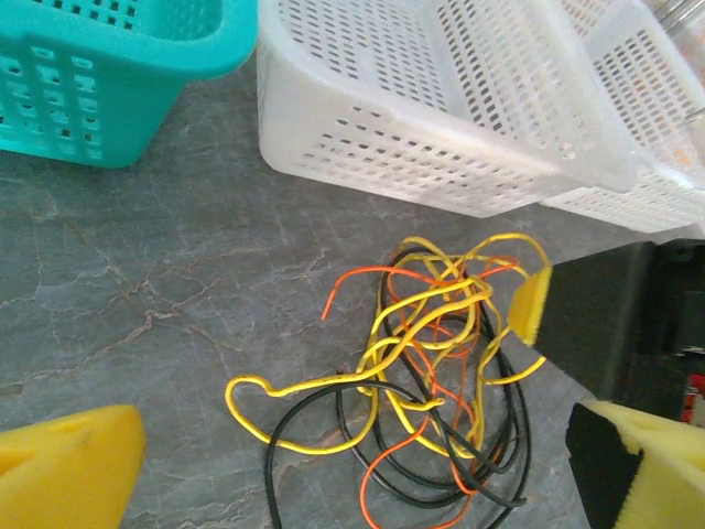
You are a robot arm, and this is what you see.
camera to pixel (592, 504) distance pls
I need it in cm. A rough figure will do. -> 9
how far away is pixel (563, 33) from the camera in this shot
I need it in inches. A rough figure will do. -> 14
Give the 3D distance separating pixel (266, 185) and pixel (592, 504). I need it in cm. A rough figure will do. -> 23
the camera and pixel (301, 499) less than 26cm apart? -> yep
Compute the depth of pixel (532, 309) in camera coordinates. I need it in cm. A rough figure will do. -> 18
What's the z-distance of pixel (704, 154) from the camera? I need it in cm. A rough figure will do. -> 47
